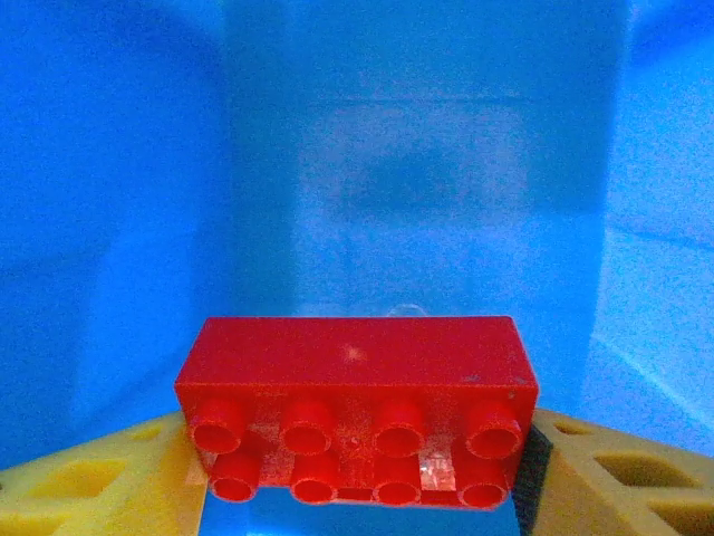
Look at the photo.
depth from camera for the red brick located at <357, 380>
Answer in a sentence.
The distance from the camera to the red brick located at <357, 380> is 7.4 cm.

how far away is point <673, 172> from the camera in this shot
Answer in a sentence.
The camera is separated from point <673, 172> by 11.4 cm.

depth of point <682, 123>
Answer in a sentence.
In this image, the depth of point <682, 123> is roughly 11.1 cm.

Checking: how far is the red brick located at <357, 380> from point <422, 302>? Answer in a sentence.
The estimated distance from point <422, 302> to the red brick located at <357, 380> is 8.4 cm.

Estimate how far from the lens point <422, 302> is. Answer in a sentence.
Looking through the camera, point <422, 302> is about 15.4 cm away.

